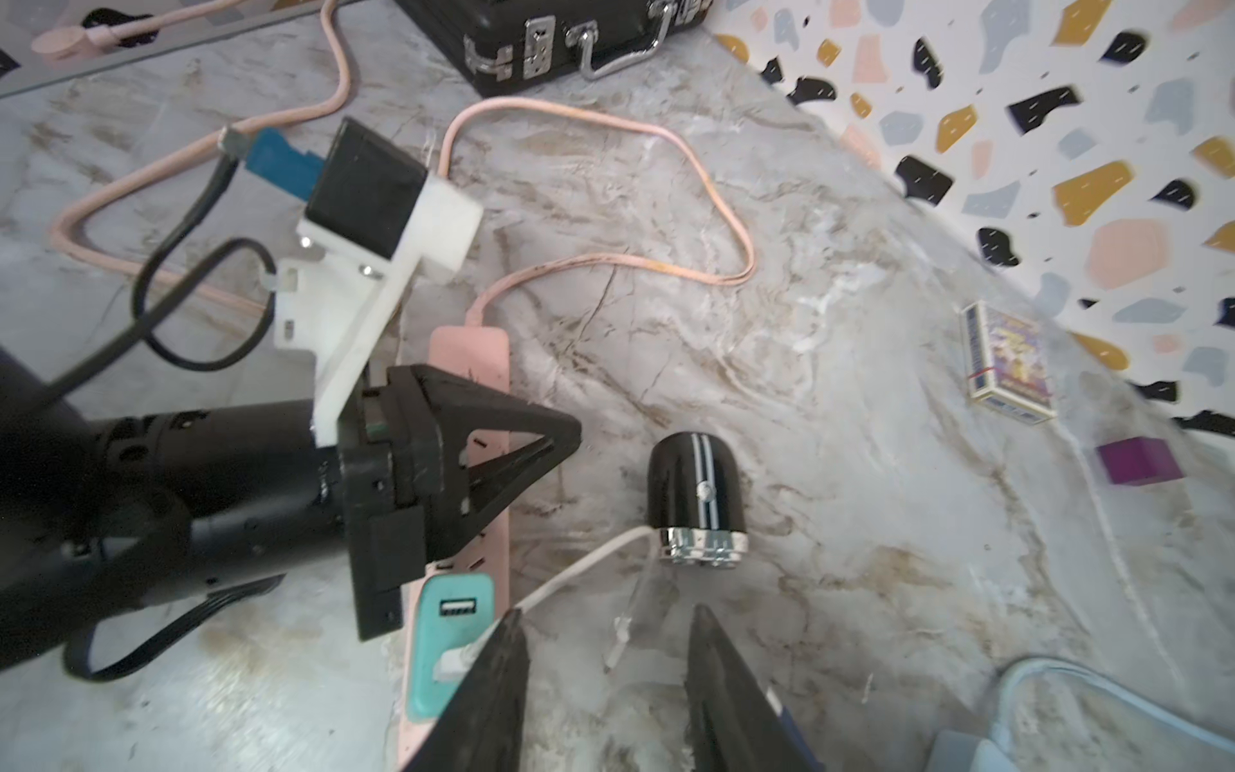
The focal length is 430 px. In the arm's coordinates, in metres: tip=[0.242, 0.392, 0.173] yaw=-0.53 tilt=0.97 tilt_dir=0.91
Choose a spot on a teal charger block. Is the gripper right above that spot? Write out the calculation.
Teal charger block: at (457, 596)
Going straight down, the gripper lands at: (554, 633)
Gap right in the picture ≈ -0.044 m
Gap up in the picture ≈ 0.011 m
Picture right, in the arm's axes = (cos(yaw), sin(yaw)) = (cos(-0.53), sin(-0.53)) = (0.863, -0.506)
Picture up, in the arm's axes = (-sin(yaw), cos(yaw)) = (0.506, 0.863)
Move = gap right × picture right + gap up × picture up = -0.044 × (0.863, -0.506) + 0.011 × (0.506, 0.863) = (-0.032, 0.032) m
Target = tip + move = (0.242, 0.392) + (-0.032, 0.032) = (0.210, 0.424) m
Distance to move = √((-0.032)² + 0.032²) = 0.045 m
Lined up (within 0.02 m)? 0.045 ≥ 0.02, so no
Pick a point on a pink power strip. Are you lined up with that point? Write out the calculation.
Pink power strip: at (469, 352)
Going straight down, the gripper lands at: (554, 633)
Gap right in the picture ≈ -0.059 m
Gap up in the picture ≈ 0.130 m
Picture right, in the arm's axes = (cos(yaw), sin(yaw)) = (cos(-0.53), sin(-0.53)) = (0.863, -0.506)
Picture up, in the arm's axes = (-sin(yaw), cos(yaw)) = (0.506, 0.863)
Move = gap right × picture right + gap up × picture up = -0.059 × (0.863, -0.506) + 0.130 × (0.506, 0.863) = (0.015, 0.142) m
Target = tip + move = (0.242, 0.392) + (0.015, 0.142) = (0.257, 0.534) m
Distance to move = √(0.015² + 0.142²) = 0.143 m
Lined up (within 0.02 m)? 0.143 ≥ 0.02, so no
